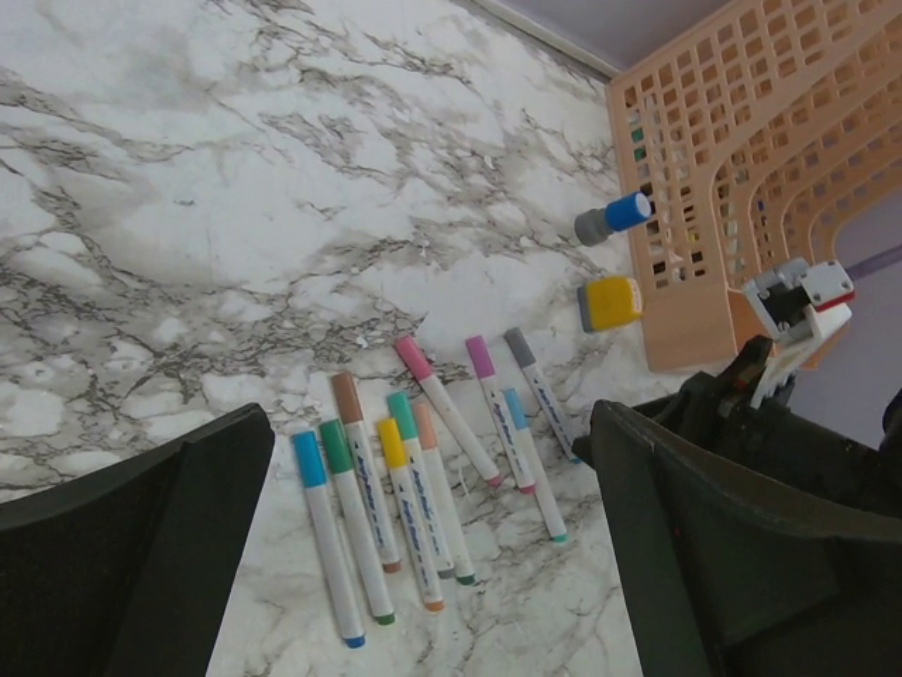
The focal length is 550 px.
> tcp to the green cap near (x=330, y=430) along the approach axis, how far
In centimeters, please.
about 8.7 centimetres
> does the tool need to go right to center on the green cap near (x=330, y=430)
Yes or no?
no
